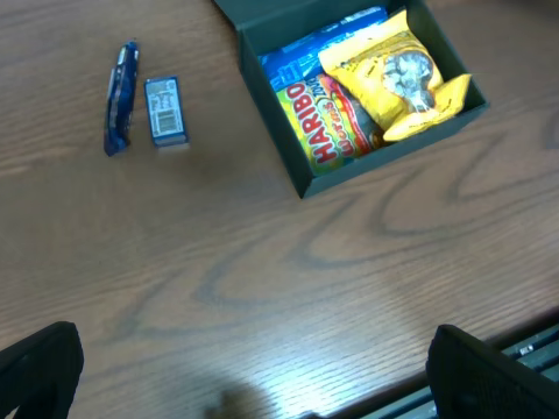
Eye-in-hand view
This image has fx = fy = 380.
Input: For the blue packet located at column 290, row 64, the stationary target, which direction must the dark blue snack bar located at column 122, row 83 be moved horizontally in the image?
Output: right
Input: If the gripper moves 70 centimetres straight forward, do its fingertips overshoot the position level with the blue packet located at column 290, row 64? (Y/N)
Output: Y
